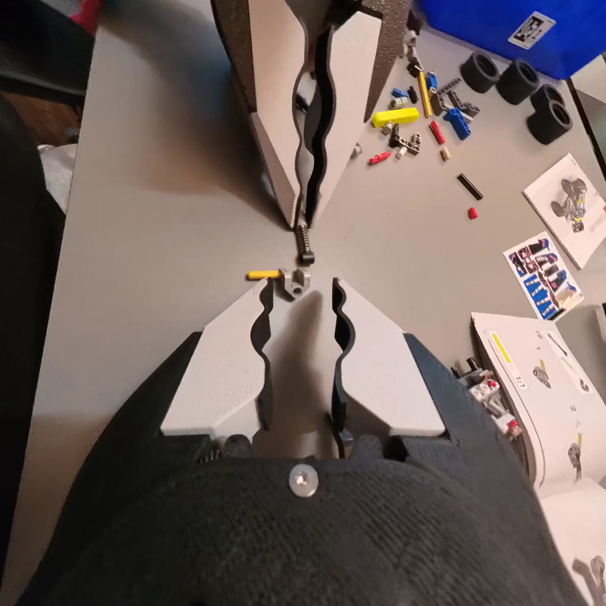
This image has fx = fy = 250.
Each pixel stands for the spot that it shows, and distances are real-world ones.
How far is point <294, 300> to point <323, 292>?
0.9 in

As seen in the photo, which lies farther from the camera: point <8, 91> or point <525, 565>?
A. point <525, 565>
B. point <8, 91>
B.

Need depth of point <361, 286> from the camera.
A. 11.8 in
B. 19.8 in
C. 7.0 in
C.

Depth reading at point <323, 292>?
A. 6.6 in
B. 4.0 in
A.

